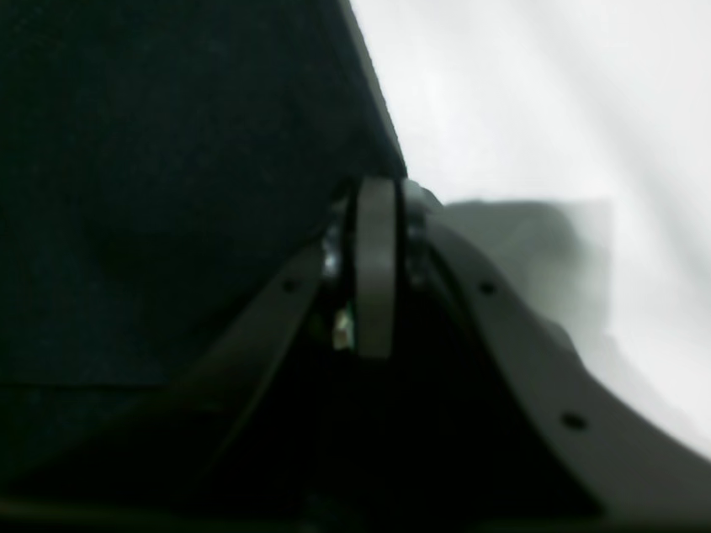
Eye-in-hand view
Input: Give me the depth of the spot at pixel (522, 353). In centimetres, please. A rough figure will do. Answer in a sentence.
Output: Measured from the camera, the spot at pixel (522, 353) is 7 cm away.
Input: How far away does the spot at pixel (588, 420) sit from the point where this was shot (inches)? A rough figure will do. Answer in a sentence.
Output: From the lens, the spot at pixel (588, 420) is about 2 in away.
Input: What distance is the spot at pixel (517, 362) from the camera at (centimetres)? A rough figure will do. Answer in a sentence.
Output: The spot at pixel (517, 362) is at a depth of 7 cm.
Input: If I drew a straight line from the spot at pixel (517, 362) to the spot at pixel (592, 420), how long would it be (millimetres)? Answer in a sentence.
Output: A string stretched from the spot at pixel (517, 362) to the spot at pixel (592, 420) would measure 13 mm.
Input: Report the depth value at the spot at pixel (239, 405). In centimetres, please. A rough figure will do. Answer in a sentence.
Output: The camera sees the spot at pixel (239, 405) at a depth of 6 cm.
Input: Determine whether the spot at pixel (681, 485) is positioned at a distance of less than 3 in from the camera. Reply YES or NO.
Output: YES
